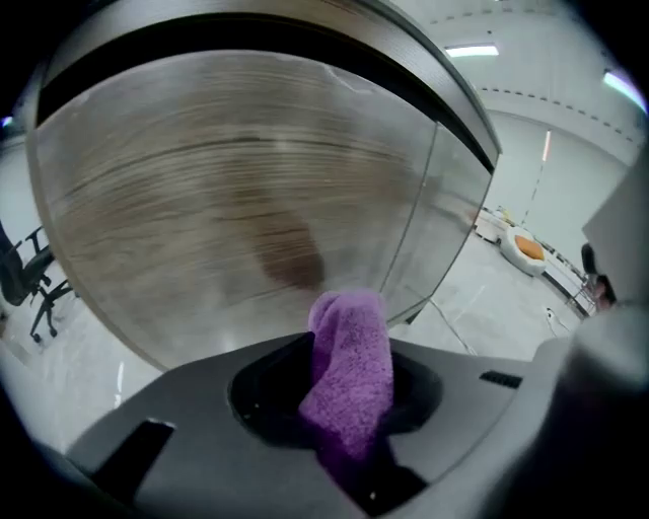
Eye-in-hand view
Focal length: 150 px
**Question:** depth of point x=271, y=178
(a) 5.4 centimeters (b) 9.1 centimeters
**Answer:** b

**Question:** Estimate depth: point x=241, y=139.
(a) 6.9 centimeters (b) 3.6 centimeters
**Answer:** a

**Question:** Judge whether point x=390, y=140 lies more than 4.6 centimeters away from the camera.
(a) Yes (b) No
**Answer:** a

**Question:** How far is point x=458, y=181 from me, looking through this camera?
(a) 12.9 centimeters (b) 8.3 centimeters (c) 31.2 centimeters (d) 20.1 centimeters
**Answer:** d

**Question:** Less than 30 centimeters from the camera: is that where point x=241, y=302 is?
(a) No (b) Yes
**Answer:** b

